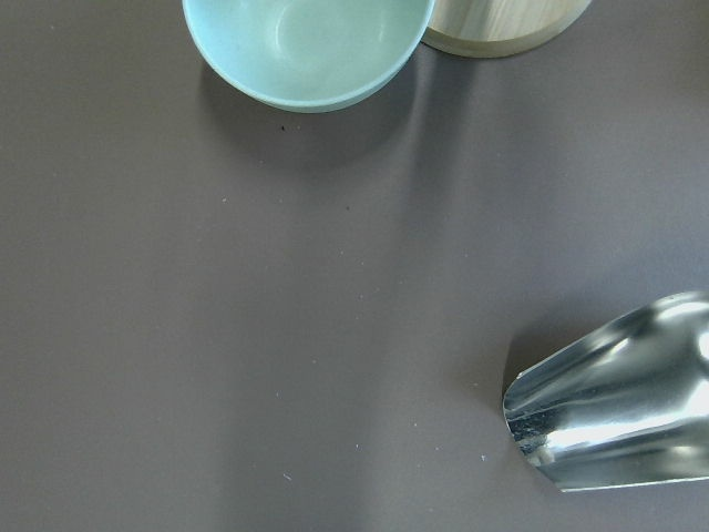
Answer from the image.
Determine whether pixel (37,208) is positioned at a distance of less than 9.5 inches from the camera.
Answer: no
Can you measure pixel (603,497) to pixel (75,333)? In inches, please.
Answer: Around 13.3 inches.
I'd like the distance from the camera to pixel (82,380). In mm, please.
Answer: The camera is 324 millimetres from pixel (82,380).
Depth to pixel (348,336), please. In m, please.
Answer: Pixel (348,336) sits about 0.315 metres away.
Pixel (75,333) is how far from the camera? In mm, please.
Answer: The depth is 326 millimetres.
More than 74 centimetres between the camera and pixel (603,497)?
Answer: no
